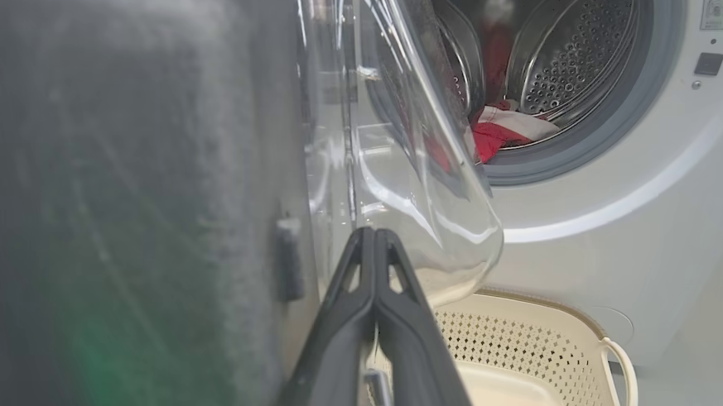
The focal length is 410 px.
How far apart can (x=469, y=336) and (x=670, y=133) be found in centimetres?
36.1

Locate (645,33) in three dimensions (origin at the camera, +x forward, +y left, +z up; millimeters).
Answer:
(383, -279, 167)

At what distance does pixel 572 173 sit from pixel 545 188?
35mm

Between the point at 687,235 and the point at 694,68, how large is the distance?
19.2 cm

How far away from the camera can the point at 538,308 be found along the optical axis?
54.2cm

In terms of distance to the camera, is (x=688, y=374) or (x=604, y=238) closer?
(x=604, y=238)

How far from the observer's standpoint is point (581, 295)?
53.2 centimetres

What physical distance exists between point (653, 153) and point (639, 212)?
0.068 metres

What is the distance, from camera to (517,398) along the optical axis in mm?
566

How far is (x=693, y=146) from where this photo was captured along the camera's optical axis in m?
0.415

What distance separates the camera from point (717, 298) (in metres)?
0.734

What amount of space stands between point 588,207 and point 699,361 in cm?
38.4

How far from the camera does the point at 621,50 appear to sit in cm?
41.0

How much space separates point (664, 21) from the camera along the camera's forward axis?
37.0 cm

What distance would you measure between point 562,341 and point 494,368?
10.8 cm

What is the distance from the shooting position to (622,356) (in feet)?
1.488

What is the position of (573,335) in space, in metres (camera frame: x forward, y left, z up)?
(0.528, -0.278, -0.174)

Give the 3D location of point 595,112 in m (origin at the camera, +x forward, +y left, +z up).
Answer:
(0.448, -0.263, 0.102)

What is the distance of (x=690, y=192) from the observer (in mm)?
429
